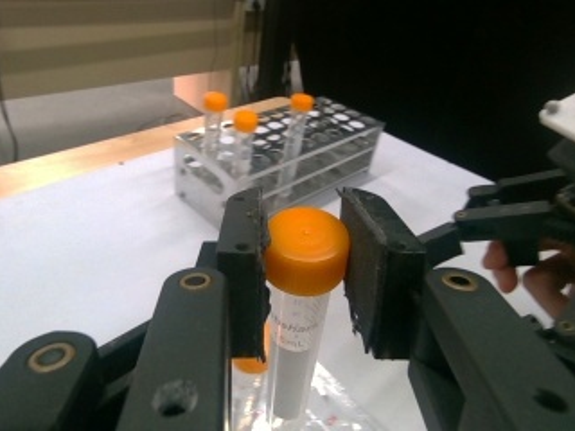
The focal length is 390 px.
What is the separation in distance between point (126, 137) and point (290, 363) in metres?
0.524

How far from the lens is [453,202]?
50.8 cm

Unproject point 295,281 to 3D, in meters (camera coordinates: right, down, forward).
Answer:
(0.002, 0.016, 0.097)

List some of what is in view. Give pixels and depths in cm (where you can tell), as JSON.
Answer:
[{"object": "clear tube", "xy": [306, 252]}, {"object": "metal rack", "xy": [304, 162], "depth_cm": 42.2}]

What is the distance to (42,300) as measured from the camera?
0.980ft

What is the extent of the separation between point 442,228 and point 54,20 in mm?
1522

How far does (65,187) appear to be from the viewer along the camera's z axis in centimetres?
41.7

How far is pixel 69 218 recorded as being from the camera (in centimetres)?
38.0

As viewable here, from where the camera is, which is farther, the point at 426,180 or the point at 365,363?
the point at 426,180

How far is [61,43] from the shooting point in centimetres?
132.6

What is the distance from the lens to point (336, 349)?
0.309 metres

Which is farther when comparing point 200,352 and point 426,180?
point 426,180

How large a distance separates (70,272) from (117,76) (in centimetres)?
142.6

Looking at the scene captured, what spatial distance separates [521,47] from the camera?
0.982 metres

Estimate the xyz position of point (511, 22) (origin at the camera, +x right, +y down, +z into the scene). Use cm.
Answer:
(54.5, -47.2, 98.4)

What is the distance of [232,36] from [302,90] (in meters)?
0.418

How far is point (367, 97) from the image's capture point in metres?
1.396

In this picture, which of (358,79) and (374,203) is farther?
(358,79)
